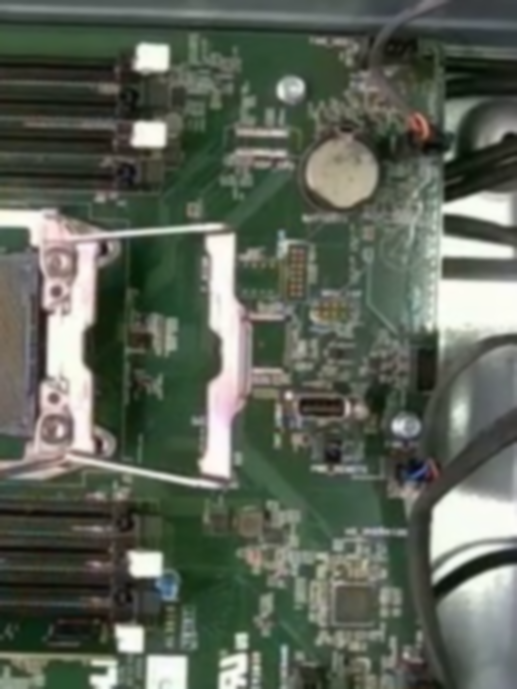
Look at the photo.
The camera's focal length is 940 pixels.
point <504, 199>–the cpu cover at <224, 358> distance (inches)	5.0
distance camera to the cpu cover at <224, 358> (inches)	8.2
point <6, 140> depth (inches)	10.0
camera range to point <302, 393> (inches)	10.6
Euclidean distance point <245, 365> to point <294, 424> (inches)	2.6
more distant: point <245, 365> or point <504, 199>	point <504, 199>
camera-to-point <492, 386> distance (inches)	11.4
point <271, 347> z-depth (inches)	10.5
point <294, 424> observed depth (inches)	10.6
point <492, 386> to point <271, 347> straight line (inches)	2.8
